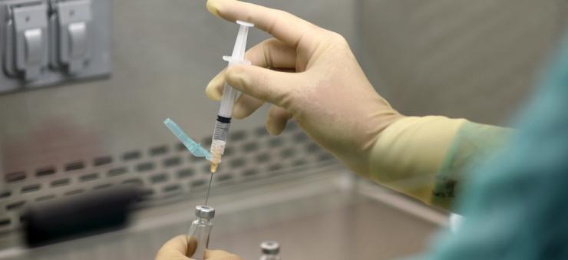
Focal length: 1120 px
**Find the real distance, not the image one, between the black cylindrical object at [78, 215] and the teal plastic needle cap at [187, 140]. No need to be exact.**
0.16m

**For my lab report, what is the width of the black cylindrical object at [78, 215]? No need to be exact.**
0.03m

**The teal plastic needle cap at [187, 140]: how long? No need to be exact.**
0.05m

